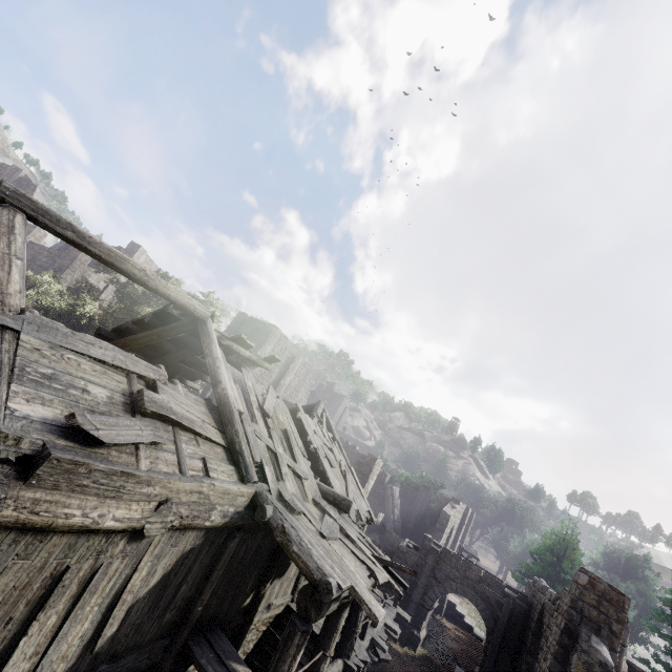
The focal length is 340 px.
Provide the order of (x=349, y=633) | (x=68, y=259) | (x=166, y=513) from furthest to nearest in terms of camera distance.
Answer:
(x=68, y=259) → (x=349, y=633) → (x=166, y=513)

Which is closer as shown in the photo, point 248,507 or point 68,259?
point 248,507

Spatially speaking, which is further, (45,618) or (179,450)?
(179,450)

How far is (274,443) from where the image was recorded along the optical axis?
9.29 meters

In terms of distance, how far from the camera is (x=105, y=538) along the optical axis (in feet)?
15.4

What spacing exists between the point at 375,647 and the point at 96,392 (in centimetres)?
1283

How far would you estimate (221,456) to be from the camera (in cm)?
725

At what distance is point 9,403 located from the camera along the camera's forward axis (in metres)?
3.94

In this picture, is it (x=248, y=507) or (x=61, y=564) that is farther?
(x=248, y=507)

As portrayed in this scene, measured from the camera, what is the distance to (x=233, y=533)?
702cm

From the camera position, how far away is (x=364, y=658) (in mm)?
9727

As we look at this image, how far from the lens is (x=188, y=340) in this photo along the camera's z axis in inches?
459

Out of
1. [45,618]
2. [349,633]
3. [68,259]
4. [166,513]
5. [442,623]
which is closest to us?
[45,618]

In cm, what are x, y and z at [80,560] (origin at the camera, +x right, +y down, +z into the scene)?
(-341, 299, 448)

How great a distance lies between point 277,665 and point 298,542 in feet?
5.99

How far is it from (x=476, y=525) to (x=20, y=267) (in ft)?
259

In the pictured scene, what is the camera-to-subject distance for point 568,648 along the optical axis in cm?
987

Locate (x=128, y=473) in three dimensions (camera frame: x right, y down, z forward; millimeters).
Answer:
(-2912, 1924, 4719)

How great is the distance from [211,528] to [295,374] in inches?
1254

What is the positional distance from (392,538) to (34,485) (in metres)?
26.5

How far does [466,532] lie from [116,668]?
37.1m

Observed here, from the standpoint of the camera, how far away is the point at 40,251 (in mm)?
28891

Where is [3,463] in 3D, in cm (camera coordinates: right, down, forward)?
(-365, 140, 369)
